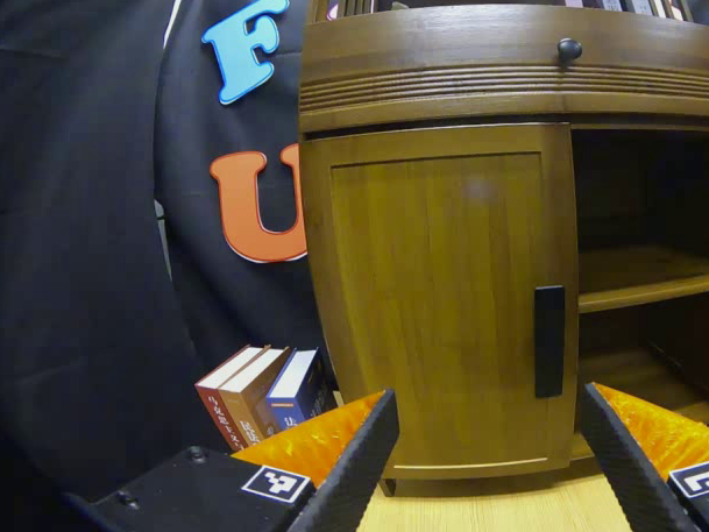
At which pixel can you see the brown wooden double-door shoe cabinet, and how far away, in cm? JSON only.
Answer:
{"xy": [522, 75], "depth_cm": 29.9}

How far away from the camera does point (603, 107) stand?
281mm

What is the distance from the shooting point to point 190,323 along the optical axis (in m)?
1.004

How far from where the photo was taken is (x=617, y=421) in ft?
0.308

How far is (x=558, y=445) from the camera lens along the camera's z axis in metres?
0.411

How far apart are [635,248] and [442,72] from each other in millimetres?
510

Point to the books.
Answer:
(260, 389)

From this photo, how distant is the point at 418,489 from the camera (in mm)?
557

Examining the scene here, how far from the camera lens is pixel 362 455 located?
11.3 cm

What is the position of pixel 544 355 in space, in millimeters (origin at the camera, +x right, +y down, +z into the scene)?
(192, 113, 346)

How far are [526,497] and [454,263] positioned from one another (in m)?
0.482

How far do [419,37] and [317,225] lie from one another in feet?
0.813

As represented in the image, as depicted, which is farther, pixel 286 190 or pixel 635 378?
pixel 286 190

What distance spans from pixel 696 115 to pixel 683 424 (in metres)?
0.404

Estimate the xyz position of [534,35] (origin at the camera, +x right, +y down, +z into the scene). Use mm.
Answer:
(166, -276, 285)

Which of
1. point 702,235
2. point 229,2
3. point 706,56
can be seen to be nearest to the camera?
point 706,56

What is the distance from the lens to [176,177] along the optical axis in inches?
36.19

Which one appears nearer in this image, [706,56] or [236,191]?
[706,56]

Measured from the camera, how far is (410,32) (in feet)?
1.049
